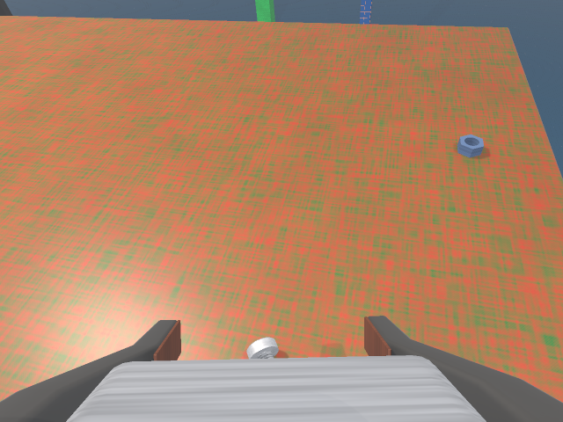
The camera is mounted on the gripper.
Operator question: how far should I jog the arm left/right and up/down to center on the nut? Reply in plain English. Move 14.7cm to the right and 9.0cm up.
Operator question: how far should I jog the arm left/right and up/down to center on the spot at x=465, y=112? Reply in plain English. Move 16.7cm to the right and 12.4cm up.
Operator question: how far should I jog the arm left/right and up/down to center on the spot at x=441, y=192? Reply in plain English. Move 11.7cm to the right and 5.6cm up.
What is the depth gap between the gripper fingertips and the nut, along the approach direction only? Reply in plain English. About 12.9cm, forward only.
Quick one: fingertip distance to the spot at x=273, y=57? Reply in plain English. That's about 34.8cm.
